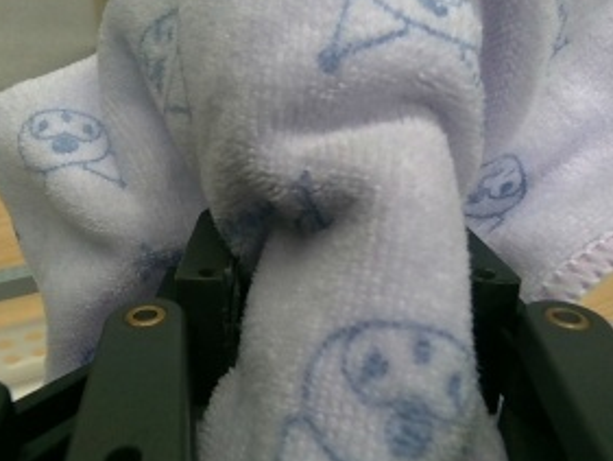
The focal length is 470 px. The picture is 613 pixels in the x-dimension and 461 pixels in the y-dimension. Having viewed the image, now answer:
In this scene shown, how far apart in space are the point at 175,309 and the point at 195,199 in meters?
0.030

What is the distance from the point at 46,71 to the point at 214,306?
1.927m

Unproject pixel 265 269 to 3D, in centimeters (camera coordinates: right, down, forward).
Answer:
(-0.7, 0.6, 7.4)

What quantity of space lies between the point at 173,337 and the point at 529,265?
0.245 feet

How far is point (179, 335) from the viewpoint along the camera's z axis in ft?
0.225

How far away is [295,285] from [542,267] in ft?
0.199

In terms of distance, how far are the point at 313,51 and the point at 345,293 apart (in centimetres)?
3.4

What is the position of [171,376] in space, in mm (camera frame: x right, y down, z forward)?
(-18, 19, 60)

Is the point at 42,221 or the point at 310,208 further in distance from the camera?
the point at 42,221

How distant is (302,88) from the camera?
6.7 centimetres

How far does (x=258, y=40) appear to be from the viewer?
0.224 feet

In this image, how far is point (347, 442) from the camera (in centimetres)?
5.6

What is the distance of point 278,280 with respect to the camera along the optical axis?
0.070 meters

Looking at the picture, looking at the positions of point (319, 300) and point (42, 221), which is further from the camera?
point (42, 221)

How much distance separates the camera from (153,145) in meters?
0.096

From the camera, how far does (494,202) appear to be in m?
0.102

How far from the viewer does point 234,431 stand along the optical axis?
65 mm

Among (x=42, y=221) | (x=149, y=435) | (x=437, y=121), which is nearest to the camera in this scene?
(x=149, y=435)

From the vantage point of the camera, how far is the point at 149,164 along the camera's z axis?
97 millimetres

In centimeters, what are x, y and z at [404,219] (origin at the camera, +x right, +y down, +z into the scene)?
(1.3, -0.1, 6.4)

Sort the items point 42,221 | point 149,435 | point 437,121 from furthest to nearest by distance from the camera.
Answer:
1. point 42,221
2. point 437,121
3. point 149,435

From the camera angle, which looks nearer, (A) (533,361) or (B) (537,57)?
(A) (533,361)
